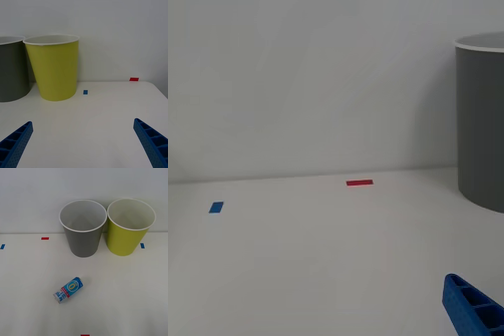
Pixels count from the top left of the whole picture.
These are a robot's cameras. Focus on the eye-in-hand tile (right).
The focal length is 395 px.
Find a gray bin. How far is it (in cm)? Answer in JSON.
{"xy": [503, 126], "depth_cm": 51.0}
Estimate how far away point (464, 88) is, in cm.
54.5
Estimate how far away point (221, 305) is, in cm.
43.5
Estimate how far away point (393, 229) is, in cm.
55.2
